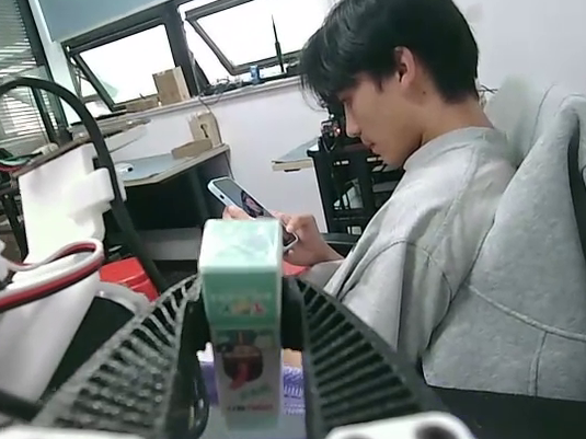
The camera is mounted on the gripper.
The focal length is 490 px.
**For this image, determine the depth of the spot at (517, 19). [meters] A rough figure will do.**
1.7 metres

**In three-dimensional space, how far apart are the spot at (579, 26) and the spot at (517, 19) (meters)? A rough figure will do.**
0.2 metres

**distance camera the spot at (181, 239)
[meters] A rough figure will do.**
2.8 metres

**Which would the camera see as farther away: the spot at (164, 101) or the spot at (579, 26)?**
the spot at (164, 101)

**I need to know if the spot at (185, 205) is closer than 1.8 metres to the camera.**
nope

**Give me the range from the camera to the spot at (150, 84). [meters] A rough figure will do.**
2.7 metres

